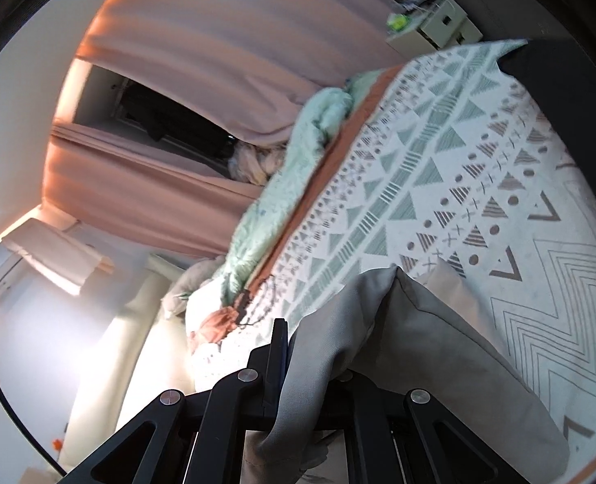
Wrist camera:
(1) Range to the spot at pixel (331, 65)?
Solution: Approximately 121cm.
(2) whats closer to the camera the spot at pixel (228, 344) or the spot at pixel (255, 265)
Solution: The spot at pixel (228, 344).
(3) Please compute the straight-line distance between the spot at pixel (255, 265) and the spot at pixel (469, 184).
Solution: Approximately 98cm.
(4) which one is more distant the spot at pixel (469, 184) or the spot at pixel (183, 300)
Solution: The spot at pixel (183, 300).
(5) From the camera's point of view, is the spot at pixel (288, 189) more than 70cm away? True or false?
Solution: True.
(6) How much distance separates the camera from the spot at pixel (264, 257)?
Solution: Approximately 110cm.
